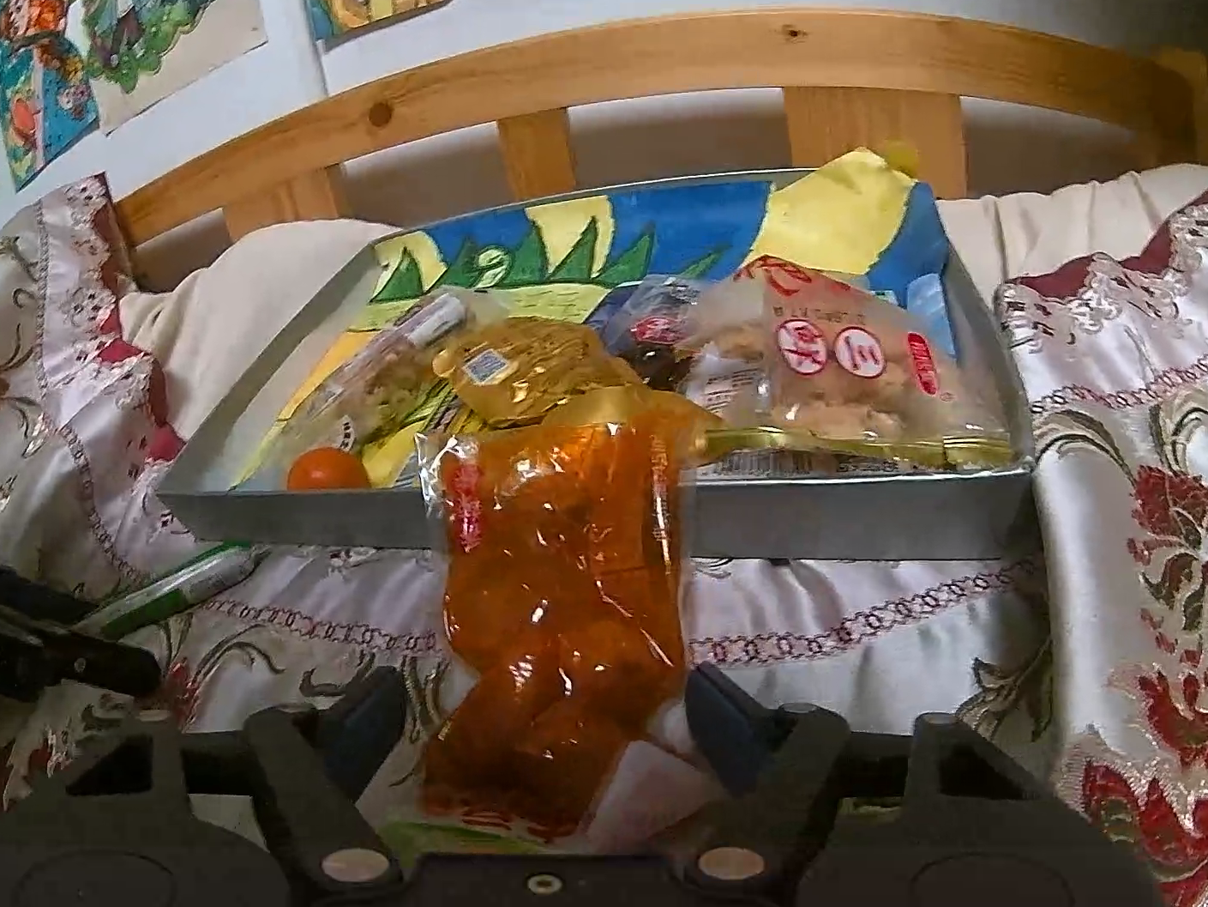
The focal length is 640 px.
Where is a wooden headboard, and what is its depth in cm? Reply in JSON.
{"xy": [625, 80], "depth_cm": 32.7}
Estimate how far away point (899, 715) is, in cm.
12.7
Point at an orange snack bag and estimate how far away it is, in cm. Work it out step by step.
Location: (562, 596)
Edges: (444, 597), (680, 616)
Size in pixels = √((680 - 444)² + (616 - 597)²) = 237 px
Physical size ≈ 5.4 cm
Distance from the camera = focal length · physical size / size in pixels = 640 · 5.4 / 237 = 14.6 cm
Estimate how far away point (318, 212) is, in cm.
43.6
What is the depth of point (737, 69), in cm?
30.2
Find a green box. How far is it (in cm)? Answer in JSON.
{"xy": [186, 585], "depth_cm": 23.8}
